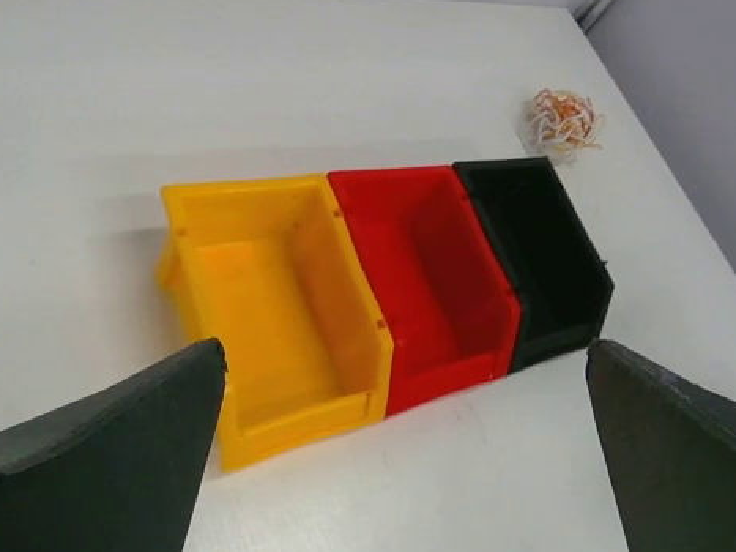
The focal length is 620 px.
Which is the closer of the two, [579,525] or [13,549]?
[13,549]

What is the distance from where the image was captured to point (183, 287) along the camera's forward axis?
41.4cm

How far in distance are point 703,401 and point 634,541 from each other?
0.036 metres

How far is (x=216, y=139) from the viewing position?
0.530m

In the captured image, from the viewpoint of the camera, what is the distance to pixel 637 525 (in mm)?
113

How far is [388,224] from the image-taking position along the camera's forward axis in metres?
0.557

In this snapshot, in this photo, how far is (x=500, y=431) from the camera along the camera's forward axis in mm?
516

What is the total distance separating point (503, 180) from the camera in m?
0.569

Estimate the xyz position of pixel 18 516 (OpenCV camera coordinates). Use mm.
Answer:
(-41, 28, 75)

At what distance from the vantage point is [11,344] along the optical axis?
0.397m

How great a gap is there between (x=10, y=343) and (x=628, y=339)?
1.797 feet

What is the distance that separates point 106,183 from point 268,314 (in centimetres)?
15.4

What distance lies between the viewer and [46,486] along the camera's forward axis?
0.262ft

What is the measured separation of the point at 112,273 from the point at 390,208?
225 mm

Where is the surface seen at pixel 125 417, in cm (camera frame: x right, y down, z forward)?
(-3.8, 2.2, 10.1)

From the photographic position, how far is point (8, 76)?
479 millimetres

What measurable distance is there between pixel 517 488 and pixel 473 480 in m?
0.043

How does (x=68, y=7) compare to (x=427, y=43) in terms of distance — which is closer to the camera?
(x=68, y=7)

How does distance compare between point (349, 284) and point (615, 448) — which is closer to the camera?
point (615, 448)

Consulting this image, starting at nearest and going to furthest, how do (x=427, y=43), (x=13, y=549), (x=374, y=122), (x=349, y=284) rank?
(x=13, y=549) → (x=349, y=284) → (x=374, y=122) → (x=427, y=43)

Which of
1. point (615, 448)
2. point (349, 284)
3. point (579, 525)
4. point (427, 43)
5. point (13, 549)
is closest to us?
point (13, 549)

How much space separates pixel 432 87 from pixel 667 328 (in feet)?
1.230

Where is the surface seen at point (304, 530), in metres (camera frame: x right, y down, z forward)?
(-0.042, 0.170, 0.415)
